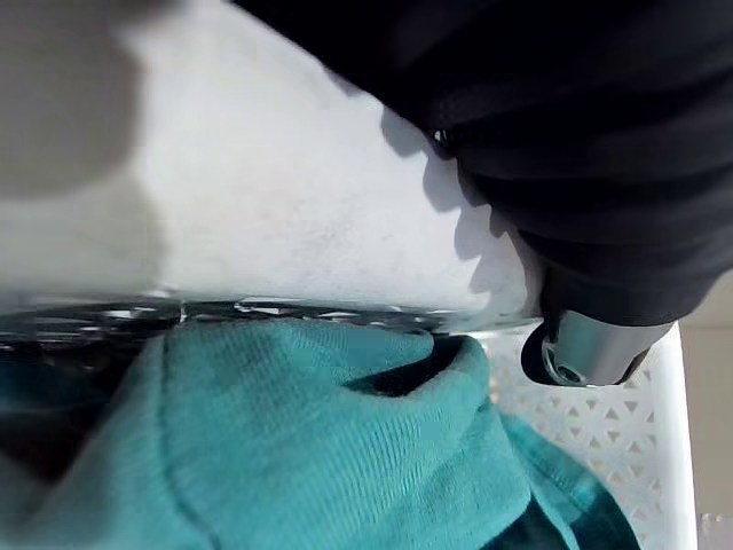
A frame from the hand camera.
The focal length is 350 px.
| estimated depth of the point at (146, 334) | 72mm |
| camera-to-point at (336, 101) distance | 55mm |
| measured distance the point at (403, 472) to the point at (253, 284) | 49mm |
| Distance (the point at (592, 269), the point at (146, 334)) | 92mm |
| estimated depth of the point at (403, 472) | 73mm |
